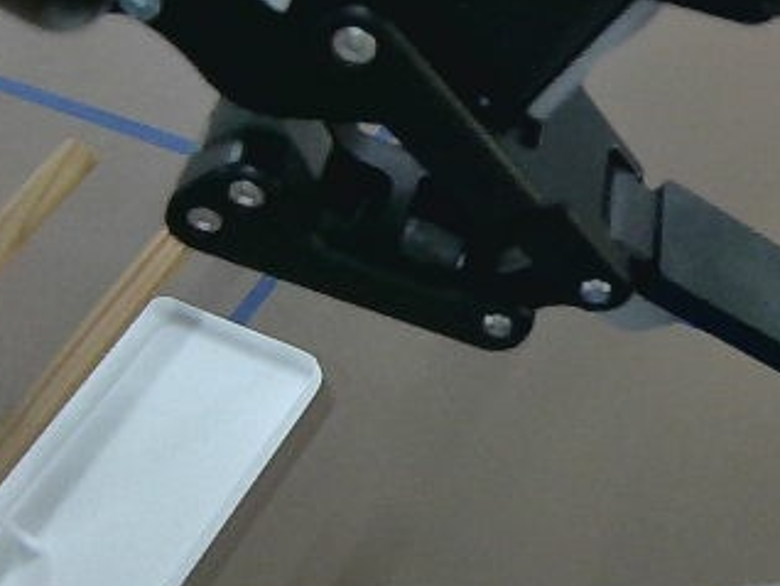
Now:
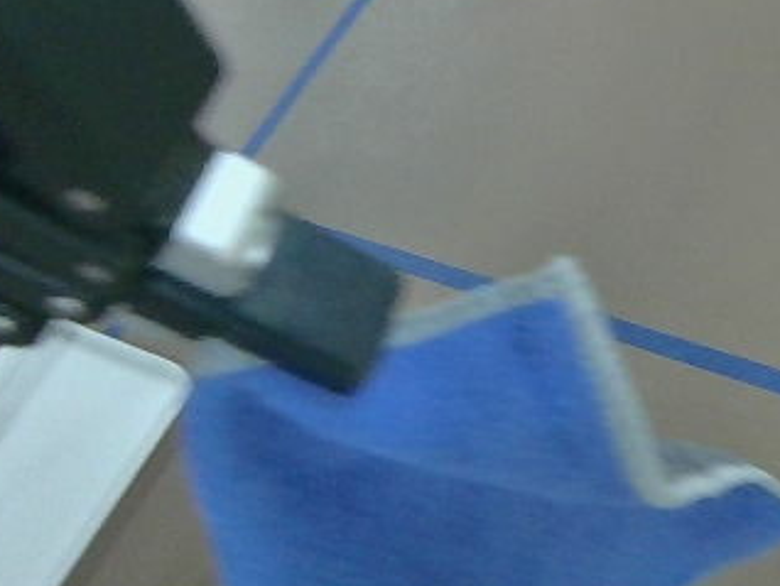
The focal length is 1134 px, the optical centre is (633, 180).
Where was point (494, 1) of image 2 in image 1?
hidden
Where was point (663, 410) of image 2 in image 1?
out of view
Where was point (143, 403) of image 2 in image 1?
[274, 391]
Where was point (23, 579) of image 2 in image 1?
[150, 566]
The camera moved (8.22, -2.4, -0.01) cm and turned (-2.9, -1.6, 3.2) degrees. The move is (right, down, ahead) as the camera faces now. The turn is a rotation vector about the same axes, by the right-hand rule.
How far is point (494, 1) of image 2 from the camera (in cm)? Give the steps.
Same point in image 1: hidden, so can't triangulate
Depth by eye ≈ 63.6 cm
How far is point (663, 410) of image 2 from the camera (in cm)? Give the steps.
Same point in image 1: out of view, so can't triangulate
Depth by eye ≈ 46.9 cm
